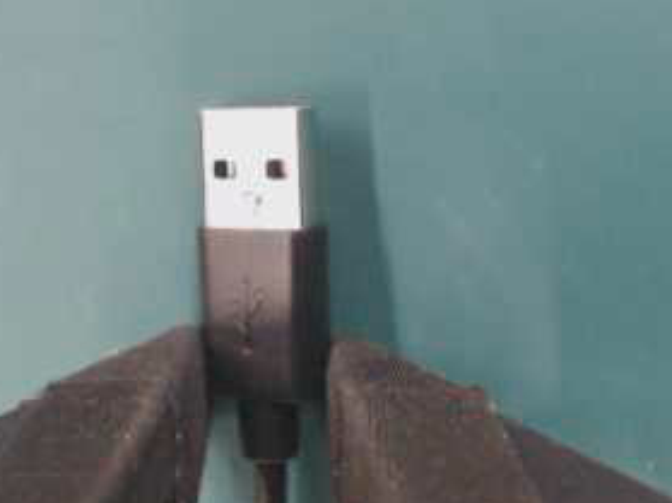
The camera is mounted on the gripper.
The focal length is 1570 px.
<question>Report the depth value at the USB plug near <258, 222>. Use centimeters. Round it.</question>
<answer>18 cm</answer>
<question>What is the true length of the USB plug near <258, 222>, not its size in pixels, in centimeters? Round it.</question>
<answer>3 cm</answer>
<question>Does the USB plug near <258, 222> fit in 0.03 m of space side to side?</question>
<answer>yes</answer>
